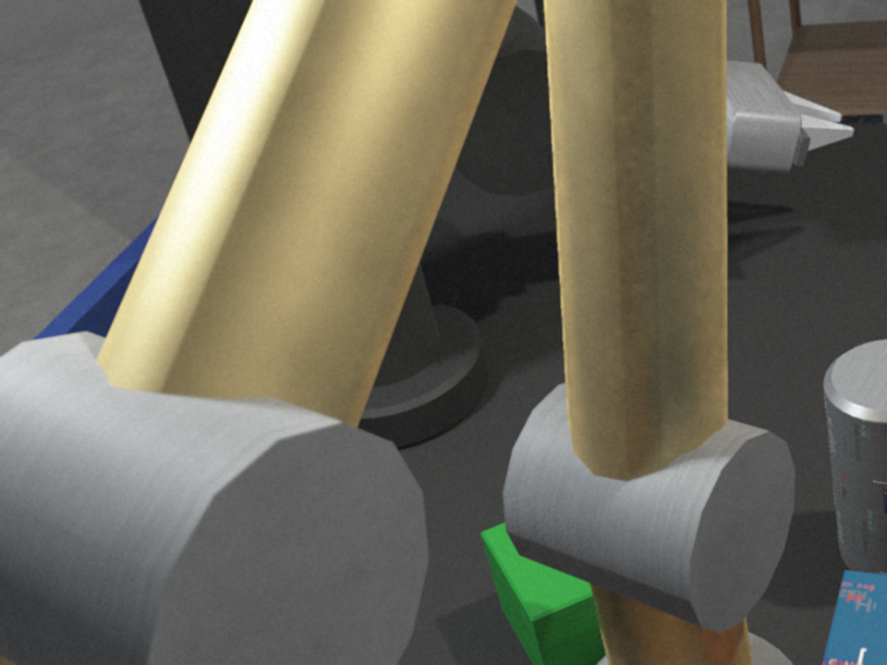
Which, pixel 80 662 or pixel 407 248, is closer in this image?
pixel 80 662

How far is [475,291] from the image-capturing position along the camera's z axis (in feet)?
3.607

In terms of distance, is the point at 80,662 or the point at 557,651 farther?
the point at 557,651

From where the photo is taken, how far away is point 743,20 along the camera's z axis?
2978 mm

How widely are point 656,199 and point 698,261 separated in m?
0.033

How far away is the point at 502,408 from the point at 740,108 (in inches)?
9.89

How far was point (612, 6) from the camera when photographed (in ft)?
1.638

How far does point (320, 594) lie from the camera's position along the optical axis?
0.323 m

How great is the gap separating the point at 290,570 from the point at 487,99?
62.8 centimetres

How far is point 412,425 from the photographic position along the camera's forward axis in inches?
37.40

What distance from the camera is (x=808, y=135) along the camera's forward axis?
3.144 ft

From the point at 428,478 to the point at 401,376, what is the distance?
7.5 centimetres

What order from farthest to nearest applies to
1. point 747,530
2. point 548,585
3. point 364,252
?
point 548,585, point 747,530, point 364,252

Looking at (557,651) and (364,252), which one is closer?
(364,252)

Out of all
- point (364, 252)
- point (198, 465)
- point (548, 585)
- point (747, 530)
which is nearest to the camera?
point (198, 465)

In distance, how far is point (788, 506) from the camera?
0.618m

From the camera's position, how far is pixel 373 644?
0.342m

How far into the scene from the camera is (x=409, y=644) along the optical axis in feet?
2.674

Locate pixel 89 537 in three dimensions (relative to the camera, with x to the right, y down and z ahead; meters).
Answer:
(-0.074, 0.043, 0.301)

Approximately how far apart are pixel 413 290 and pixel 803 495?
0.279 m

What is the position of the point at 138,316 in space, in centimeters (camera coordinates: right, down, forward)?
(-7.2, -0.4, 33.9)

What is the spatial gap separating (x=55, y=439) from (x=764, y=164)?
702 mm

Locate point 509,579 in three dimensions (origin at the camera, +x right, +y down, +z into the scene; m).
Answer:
(0.034, 0.128, 0.751)
